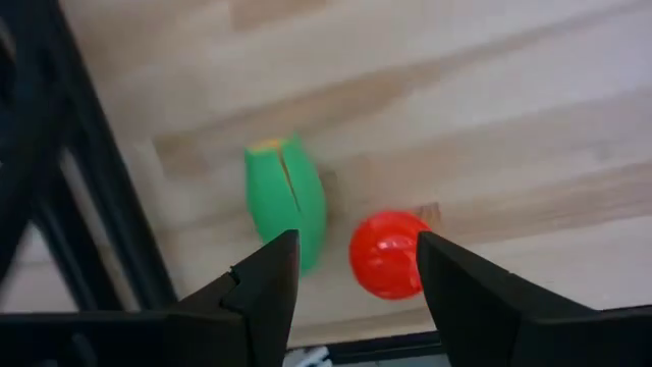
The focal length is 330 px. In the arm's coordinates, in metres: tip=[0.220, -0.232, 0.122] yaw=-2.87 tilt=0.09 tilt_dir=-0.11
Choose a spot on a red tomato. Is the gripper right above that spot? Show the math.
Red tomato: pixel (389, 253)
Where the gripper would land: (359, 157)
Gap right in the picture ≈ 0.019 m
Gap up in the picture ≈ -0.047 m
Picture right, in the arm's axes = (cos(yaw), sin(yaw)) = (cos(-2.87), sin(-2.87)) = (-0.963, -0.268)
Picture up, in the arm's axes = (-sin(yaw), cos(yaw)) = (0.268, -0.963)
Move = gap right · picture right + gap up · picture up = 0.019 · (-0.963, -0.268) + (-0.047) · (0.268, -0.963) = (-0.031, 0.040) m
New position = tip + move = (0.220, -0.232) + (-0.031, 0.040) = (0.189, -0.192) m
Distance to move = √((-0.031)² + 0.040²) = 0.051 m
Lined up (within 0.02 m)? 0.051 ≥ 0.02, so no
